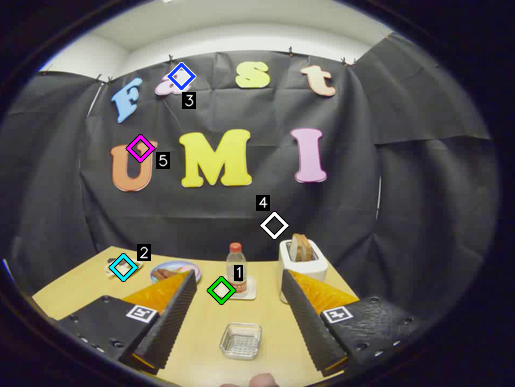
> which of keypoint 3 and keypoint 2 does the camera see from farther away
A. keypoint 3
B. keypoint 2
A
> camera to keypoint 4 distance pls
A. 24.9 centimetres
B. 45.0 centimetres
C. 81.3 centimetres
C
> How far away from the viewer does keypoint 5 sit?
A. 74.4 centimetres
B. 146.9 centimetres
A
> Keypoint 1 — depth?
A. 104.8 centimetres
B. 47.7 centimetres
B
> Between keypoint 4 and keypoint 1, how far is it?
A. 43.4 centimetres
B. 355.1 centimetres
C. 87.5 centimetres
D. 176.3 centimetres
A
